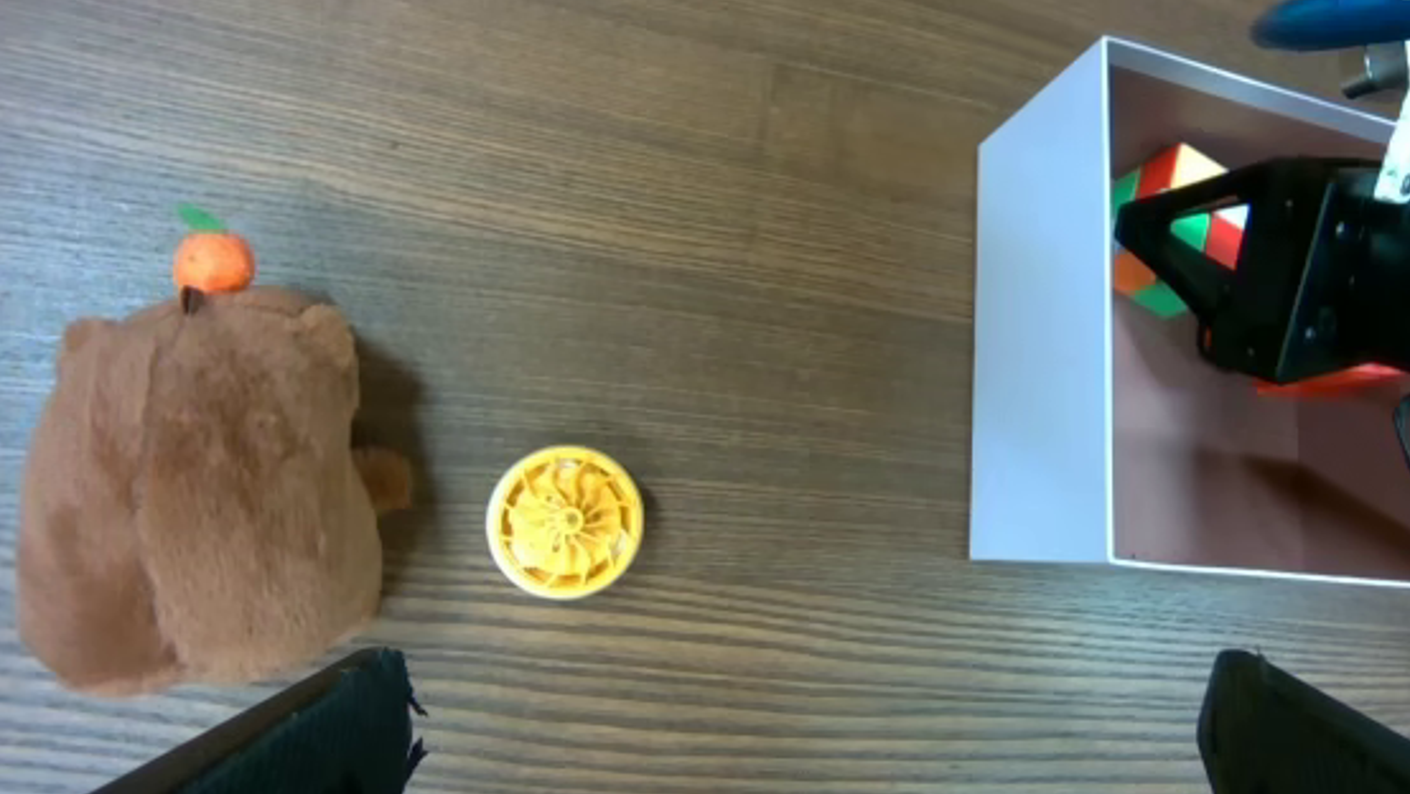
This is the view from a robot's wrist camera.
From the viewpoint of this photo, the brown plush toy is 8 inches away.
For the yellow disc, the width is 2 inches.
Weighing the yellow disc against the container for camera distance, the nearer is the yellow disc.
